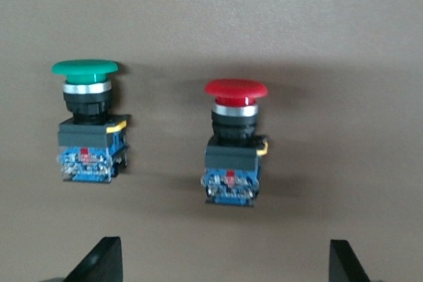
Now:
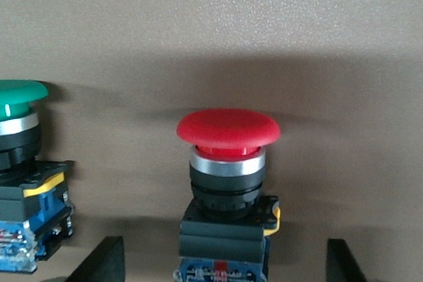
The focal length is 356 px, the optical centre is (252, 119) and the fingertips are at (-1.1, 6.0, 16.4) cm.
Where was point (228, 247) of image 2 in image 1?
[235, 161]
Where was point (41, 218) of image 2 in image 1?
[113, 149]
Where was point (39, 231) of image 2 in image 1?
[113, 156]
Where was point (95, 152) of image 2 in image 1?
[145, 109]
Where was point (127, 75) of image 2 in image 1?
[169, 57]
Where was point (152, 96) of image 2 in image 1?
[185, 71]
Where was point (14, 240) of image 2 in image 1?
[98, 160]
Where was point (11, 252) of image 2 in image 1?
[96, 168]
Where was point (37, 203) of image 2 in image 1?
[112, 138]
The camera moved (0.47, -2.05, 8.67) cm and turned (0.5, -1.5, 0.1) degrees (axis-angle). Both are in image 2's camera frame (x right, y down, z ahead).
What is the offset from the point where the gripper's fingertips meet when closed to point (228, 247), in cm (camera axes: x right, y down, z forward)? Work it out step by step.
In image 1: (235, 161)
Lens distortion: small
Without the rotation = (235, 161) rotated by (-0.5, 1.5, -0.1) degrees = (244, 164)
Disparity in y = 164 - 247 = -83 px
Pixels from centre = 164 - 119 = 45 px
Depth = (focal length * move down - pixels from centre * move ahead) / disparity = (356 * (-2.05) - 45 * 8.67) / (-83) = (-729.8 - 390.15) / (-83) = -1119.95 / (-83) = 13.5 cm
Right of the camera = (x - centre x) * depth / focal length = (228 - 252) * 13.5 / 356 = -0.9 cm
Down from the camera = (y - centre y) * depth / focal length = (247 - 119) * 13.5 / 356 = 4.9 cm
Offset = (right, down, depth) - fingertips = (-0.9, 4.9, 13.5) - (-1.1, 6.0, 16.4) = (0.2, -1.1, -2.9) cm
Would closing now pinch that exact spot? maybe
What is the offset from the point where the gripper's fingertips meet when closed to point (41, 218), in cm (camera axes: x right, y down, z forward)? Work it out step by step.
In image 1: (113, 149)
Lens distortion: small
Without the rotation = (113, 149) rotated by (-0.5, 1.5, -0.1) degrees = (124, 152)
Disparity in x = 124 - 41 = 83 px
Pixels from centre = 124 - 252 = -128 px
Depth = (focal length * move right - pixels from centre * move ahead) / disparity = (356 * 0.47 - (-128) * 8.67) / 83 = (167.32 - (-1109.76)) / 83 = 1277.08 / 83 = 15.4 cm
Right of the camera = (x - centre x) * depth / focal length = (41 - 252) * 15.4 / 356 = -9.1 cm
Down from the camera = (y - centre y) * depth / focal length = (218 - 119) * 15.4 / 356 = 4.3 cm
Offset = (right, down, depth) - fingertips = (-9.1, 4.3, 15.4) - (-1.1, 6.0, 16.4) = (-8.0, -1.7, -1.0) cm
Would closing now pinch that exact spot? no
